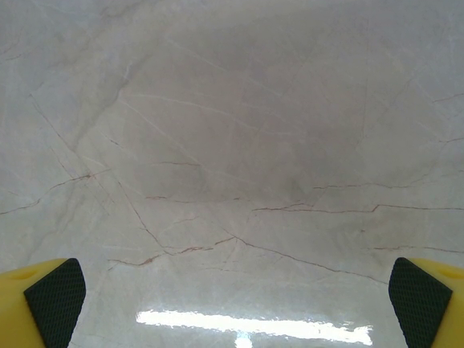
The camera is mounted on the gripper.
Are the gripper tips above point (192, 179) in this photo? No.
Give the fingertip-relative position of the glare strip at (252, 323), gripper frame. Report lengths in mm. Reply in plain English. To get to the glare strip at (252, 323): 7 millimetres right, 57 millimetres down and 25 millimetres forward.
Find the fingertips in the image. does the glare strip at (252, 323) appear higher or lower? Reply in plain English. The glare strip at (252, 323) is lower in the image.
